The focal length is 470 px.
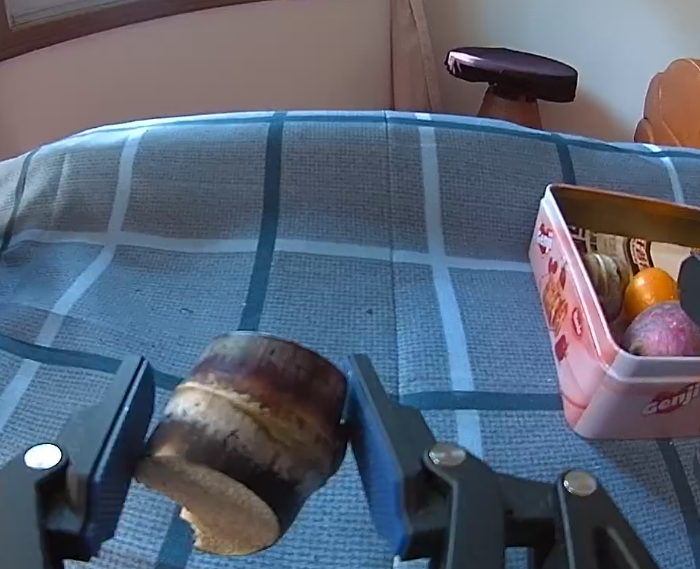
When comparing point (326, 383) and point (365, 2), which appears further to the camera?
point (365, 2)

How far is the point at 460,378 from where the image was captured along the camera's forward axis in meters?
0.210

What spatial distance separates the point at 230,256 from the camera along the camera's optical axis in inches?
10.77

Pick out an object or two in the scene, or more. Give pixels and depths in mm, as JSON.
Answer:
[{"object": "brown chunk", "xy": [259, 421], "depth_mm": 87}]

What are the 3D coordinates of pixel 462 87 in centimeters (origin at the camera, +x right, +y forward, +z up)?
(64.9, 230.8, 102.4)

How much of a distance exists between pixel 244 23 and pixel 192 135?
124.6 centimetres

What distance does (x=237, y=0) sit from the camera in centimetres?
122.5

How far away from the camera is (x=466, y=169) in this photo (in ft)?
0.983

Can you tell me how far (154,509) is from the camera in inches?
5.77

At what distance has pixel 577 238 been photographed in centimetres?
28.9

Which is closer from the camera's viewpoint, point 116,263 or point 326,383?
point 326,383

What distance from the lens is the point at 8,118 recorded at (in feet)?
2.533

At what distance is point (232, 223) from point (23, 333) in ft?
0.474

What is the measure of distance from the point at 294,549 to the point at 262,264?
16.6 cm

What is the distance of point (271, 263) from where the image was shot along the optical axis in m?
0.268

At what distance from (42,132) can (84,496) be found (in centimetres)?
110.9

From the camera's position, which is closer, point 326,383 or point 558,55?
point 326,383

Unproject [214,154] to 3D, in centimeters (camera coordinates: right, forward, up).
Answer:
(-9.1, 29.8, 8.9)
